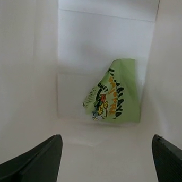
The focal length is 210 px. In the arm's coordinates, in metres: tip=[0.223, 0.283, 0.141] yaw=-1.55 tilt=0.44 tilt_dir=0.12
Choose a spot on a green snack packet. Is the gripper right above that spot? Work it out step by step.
Green snack packet: at (114, 99)
Where the gripper would land: (111, 84)
Offset right in the picture: about 0.005 m
Offset up in the picture: about -0.021 m
Picture right, in the arm's axes = (cos(yaw), sin(yaw)) = (cos(-1.55), sin(-1.55)) = (0.021, -1.000)
Picture up, in the arm's axes = (-sin(yaw), cos(yaw)) = (1.000, 0.021)
Move = offset right * picture right + offset up * picture up = 0.005 * (0.021, -1.000) + (-0.021) * (1.000, 0.021) = (-0.021, -0.005) m
Target = tip + move = (0.223, 0.283) + (-0.021, -0.005) = (0.202, 0.278) m
Distance to move = sqrt((-0.021)^2 + (-0.005)^2) = 0.022 m
Lined up (within 0.02 m)? 0.022 >= 0.02, so no
